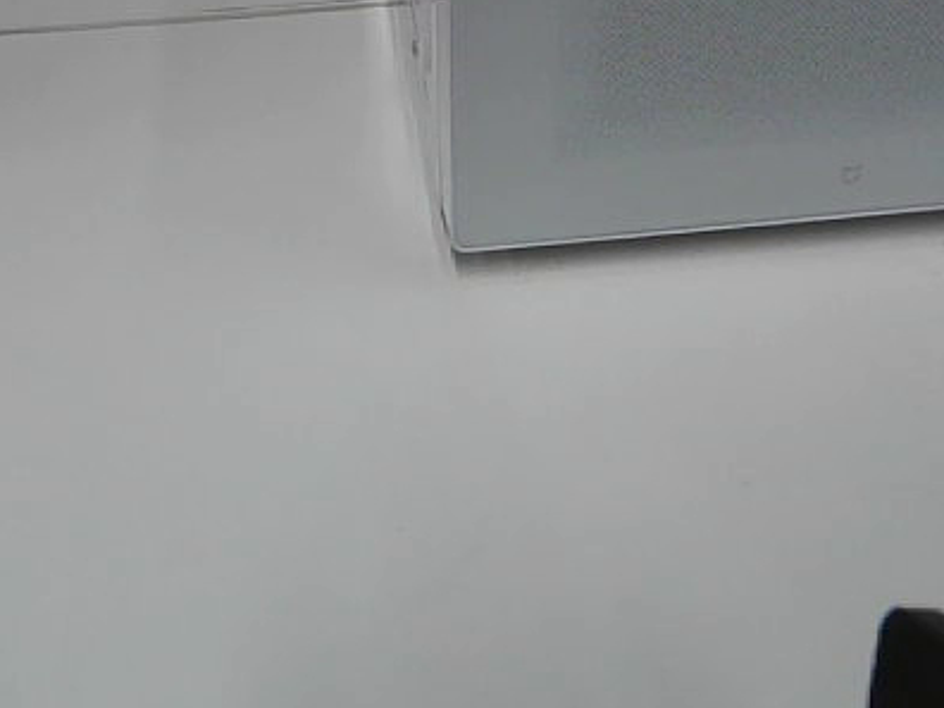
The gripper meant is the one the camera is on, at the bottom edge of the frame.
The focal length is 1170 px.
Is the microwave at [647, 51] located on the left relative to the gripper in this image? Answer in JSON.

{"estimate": false}

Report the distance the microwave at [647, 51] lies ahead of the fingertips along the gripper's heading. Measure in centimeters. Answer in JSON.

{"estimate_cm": 36.3}

